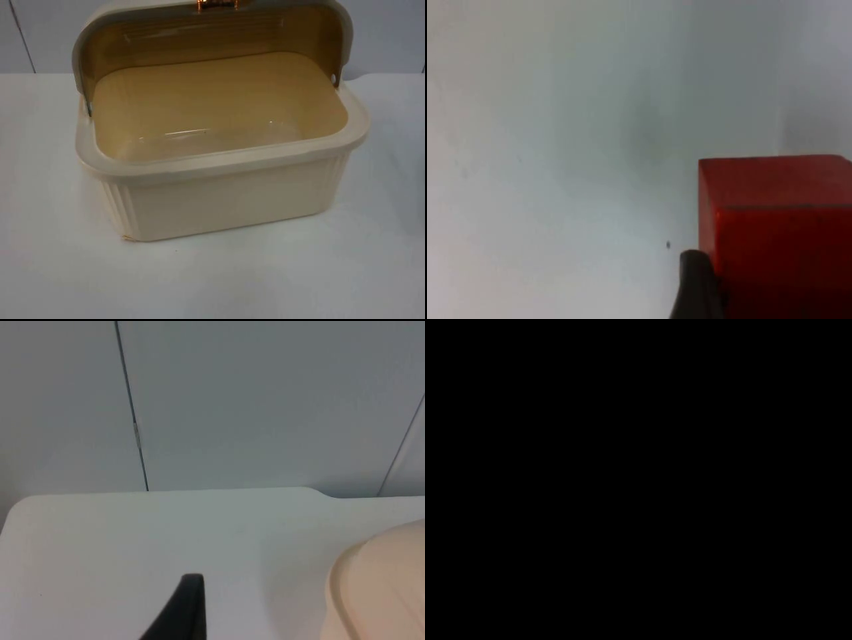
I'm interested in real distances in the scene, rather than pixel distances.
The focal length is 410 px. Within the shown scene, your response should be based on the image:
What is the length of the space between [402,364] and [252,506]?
296mm

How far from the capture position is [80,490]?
0.666 meters

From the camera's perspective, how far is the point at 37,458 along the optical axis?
60.6 cm

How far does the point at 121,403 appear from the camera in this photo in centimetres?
53.8

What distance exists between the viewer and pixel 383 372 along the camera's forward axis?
532 millimetres

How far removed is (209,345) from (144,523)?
0.292 meters

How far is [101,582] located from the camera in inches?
22.35

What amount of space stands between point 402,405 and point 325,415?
0.354ft

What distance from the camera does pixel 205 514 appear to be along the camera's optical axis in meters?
0.652

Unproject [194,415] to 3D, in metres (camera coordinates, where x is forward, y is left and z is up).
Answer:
(0.561, 0.028, 0.099)

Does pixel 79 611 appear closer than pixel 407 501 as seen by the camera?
Yes

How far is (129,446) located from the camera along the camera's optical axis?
599 mm

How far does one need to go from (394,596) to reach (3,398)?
498 mm

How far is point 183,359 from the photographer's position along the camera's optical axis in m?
0.494

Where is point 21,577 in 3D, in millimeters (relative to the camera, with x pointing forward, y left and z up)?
(573, 270, -124)

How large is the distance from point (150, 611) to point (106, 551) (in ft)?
0.398

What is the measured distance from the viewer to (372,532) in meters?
0.632

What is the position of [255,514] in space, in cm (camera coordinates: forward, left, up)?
(65.3, -6.5, -4.3)

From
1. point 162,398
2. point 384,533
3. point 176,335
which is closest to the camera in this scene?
point 384,533

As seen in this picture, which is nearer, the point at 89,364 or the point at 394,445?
the point at 89,364

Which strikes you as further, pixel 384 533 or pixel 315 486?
pixel 315 486

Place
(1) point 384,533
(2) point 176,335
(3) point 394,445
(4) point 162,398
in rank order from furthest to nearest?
(3) point 394,445 > (4) point 162,398 > (2) point 176,335 > (1) point 384,533

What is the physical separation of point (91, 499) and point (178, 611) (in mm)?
584
